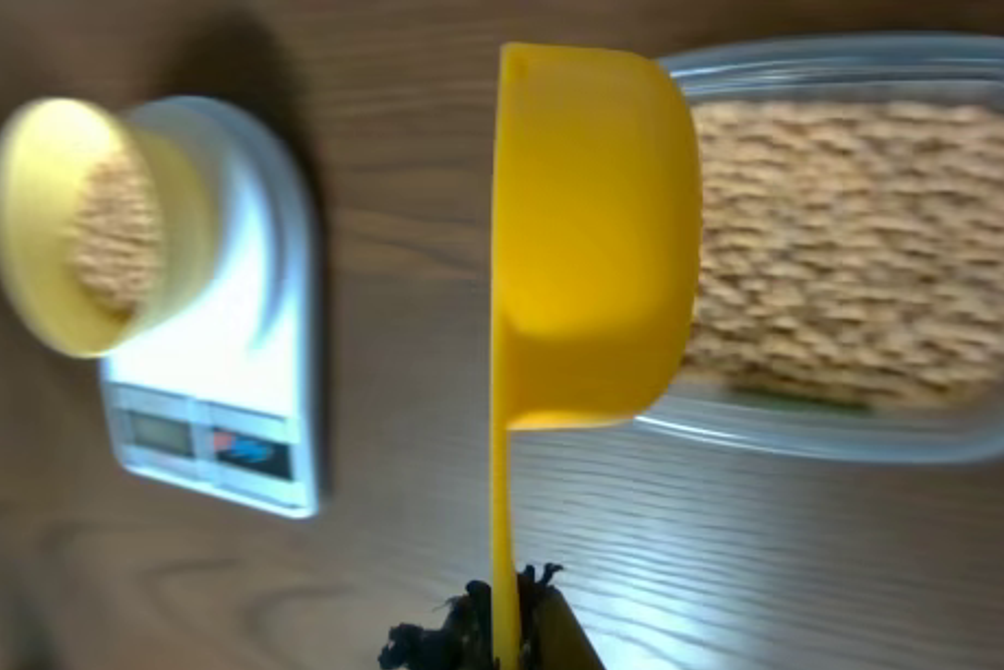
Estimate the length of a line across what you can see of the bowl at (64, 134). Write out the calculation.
Real size ≈ 11.7 cm
Edges: (35, 100), (149, 328)
Size in pixels = √((149 - 35)² + (328 - 100)²) = 255 px
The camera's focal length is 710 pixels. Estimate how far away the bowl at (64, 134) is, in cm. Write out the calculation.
Depth = focal length × real size / size in pixels = 710 × 11.7 / 255 = 32.6 cm
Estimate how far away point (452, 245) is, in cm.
33.7
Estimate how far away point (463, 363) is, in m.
0.347
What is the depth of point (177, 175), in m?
0.325
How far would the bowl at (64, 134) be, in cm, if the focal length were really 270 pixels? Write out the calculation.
Depth = focal length × real size / size in pixels = 270 × 11.7 / 255 = 12.4 cm
